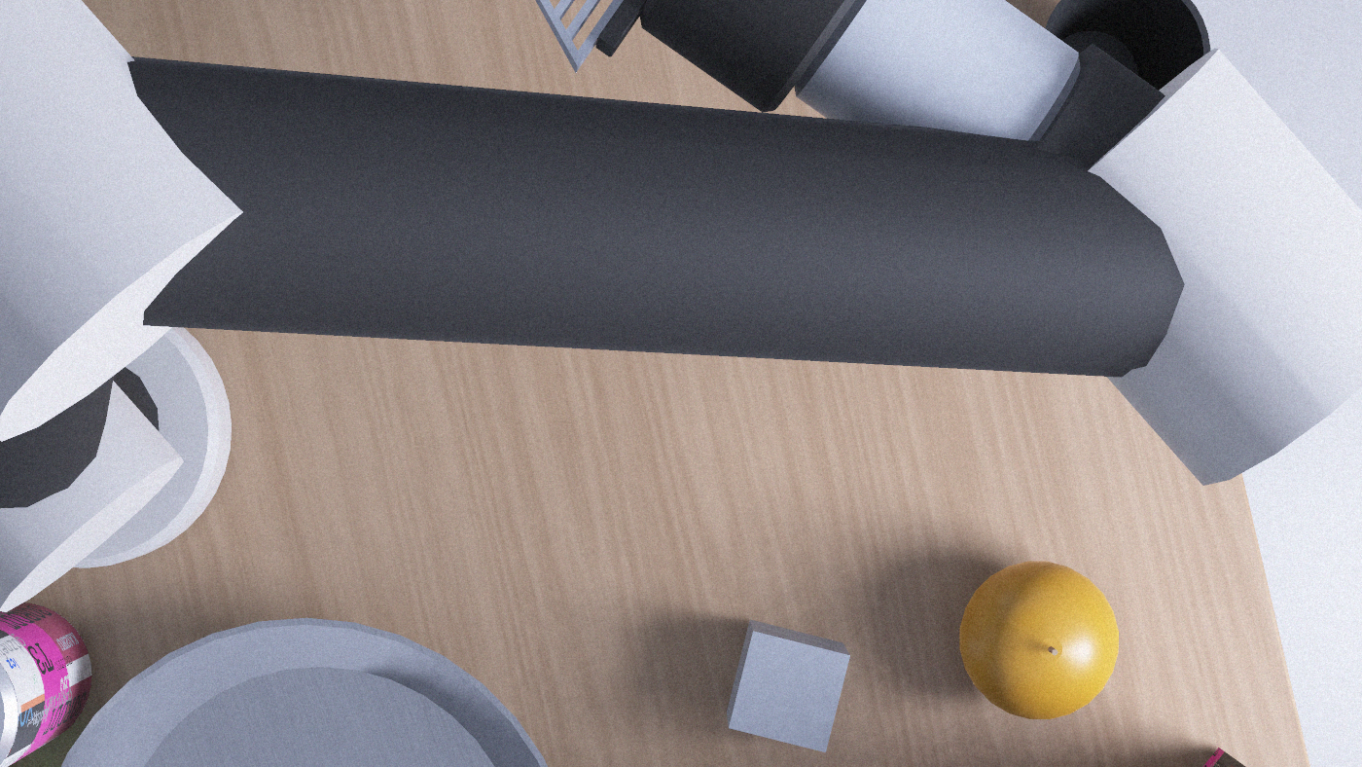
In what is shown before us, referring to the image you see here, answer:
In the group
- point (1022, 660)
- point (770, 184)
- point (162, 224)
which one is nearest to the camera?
point (162, 224)

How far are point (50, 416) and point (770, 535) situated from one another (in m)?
0.468

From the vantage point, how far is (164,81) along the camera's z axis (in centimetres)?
57.6

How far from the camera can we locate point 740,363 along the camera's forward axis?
1018mm

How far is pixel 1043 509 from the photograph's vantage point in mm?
1019

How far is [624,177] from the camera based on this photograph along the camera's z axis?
23.69 inches

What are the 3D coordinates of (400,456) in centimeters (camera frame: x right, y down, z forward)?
(-12.8, 3.3, 101.8)

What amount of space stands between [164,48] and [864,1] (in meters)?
0.464

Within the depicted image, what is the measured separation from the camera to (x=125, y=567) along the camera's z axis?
1019 mm

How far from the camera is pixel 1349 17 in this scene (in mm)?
1700

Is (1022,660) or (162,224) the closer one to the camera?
(162,224)

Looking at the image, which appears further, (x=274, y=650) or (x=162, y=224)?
(x=274, y=650)

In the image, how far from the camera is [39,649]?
95.4cm

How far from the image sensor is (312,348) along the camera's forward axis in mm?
1018

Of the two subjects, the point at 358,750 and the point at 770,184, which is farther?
the point at 358,750

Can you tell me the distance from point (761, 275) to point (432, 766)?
1.540 feet

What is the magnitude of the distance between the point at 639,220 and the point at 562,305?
0.102 feet

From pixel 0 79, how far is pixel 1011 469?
1.907 ft

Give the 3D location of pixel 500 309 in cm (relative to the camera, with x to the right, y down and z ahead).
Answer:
(-4.9, -2.0, 60.3)

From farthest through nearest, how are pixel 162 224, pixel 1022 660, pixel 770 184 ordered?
pixel 1022 660 → pixel 770 184 → pixel 162 224

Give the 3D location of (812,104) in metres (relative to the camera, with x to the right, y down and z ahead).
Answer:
(0.040, -0.085, 0.683)

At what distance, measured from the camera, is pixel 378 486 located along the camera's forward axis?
3.342 feet

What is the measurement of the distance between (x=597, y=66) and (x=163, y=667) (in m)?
0.330
